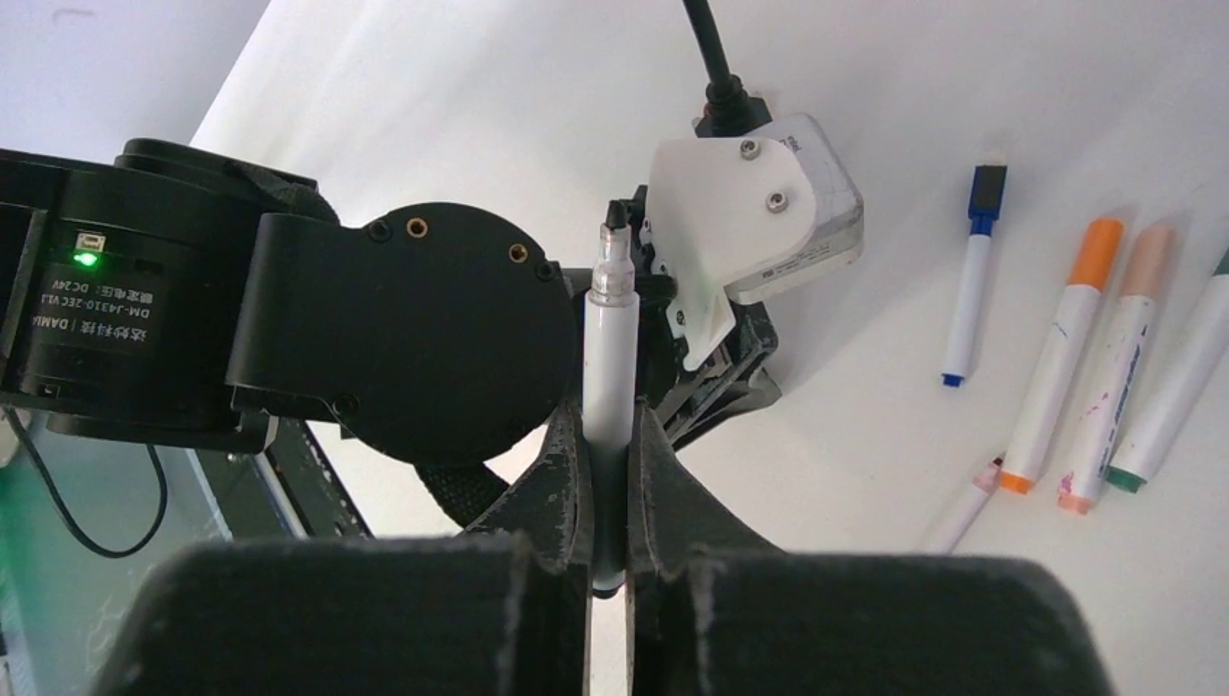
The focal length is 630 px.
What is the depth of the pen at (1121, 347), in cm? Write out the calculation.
Physical span: about 12.5 cm
Opposite edges: (1071, 511), (1160, 224)
Span in pixels = sqrt((1160 - 1071)^2 + (511 - 224)^2) = 300 px
Depth = focal length * physical span / span in pixels = 630 * 12.5 / 300 = 26.2 cm
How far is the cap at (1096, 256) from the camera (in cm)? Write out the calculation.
Physical span: about 3.0 cm
Opposite edges: (1086, 284), (1111, 218)
Span in pixels = sqrt((1111 - 1086)^2 + (284 - 218)^2) = 71 px
Depth = focal length * physical span / span in pixels = 630 * 3.0 / 71 = 26.6 cm
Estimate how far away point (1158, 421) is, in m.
0.242
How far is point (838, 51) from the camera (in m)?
0.343
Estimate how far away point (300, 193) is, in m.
0.184
